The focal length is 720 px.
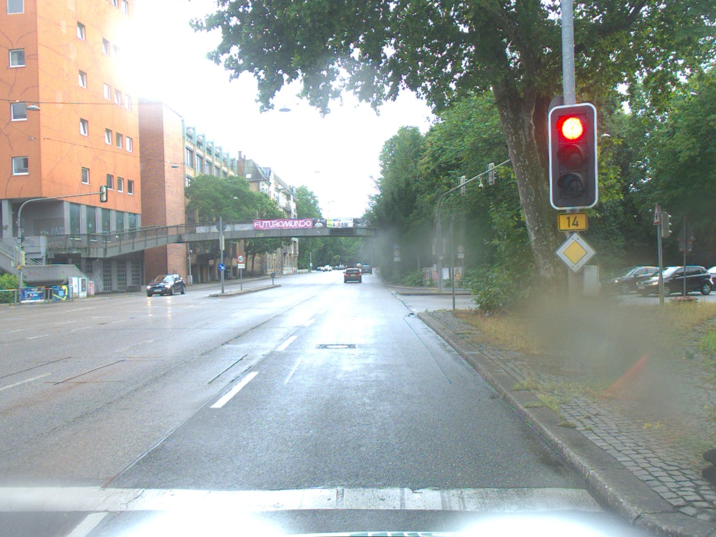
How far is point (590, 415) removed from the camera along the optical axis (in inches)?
275

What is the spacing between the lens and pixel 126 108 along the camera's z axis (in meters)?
69.9

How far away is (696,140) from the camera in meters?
56.4

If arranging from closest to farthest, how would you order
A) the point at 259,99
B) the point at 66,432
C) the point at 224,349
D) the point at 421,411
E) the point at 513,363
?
the point at 66,432
the point at 421,411
the point at 513,363
the point at 224,349
the point at 259,99

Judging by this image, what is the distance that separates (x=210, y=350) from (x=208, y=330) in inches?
208

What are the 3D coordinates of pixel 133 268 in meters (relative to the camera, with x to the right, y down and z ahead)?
(-21.87, 0.00, 70.67)

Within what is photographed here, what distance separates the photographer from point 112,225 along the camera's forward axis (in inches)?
2624

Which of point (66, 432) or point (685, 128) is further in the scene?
point (685, 128)

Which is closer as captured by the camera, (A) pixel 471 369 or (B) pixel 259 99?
(A) pixel 471 369

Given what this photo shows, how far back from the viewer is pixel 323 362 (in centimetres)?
1196

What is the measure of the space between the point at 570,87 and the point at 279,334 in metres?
9.58

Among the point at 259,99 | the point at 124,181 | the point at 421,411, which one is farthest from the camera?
the point at 124,181

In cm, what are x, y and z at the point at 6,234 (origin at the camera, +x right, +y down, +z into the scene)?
(-2707, -248, 5601)

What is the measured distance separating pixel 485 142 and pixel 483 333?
39831 millimetres

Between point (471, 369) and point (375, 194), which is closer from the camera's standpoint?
point (471, 369)

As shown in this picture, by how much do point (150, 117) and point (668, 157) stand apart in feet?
170

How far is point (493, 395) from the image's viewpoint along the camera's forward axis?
883 cm

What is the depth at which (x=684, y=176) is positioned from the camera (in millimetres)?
59611

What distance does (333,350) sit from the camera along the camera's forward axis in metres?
13.8

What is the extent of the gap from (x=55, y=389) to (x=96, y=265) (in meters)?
57.1

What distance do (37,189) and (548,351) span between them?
52396 mm

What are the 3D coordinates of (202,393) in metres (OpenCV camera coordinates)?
(-1.98, 1.51, 9.26)

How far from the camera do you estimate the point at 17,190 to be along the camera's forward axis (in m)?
55.8
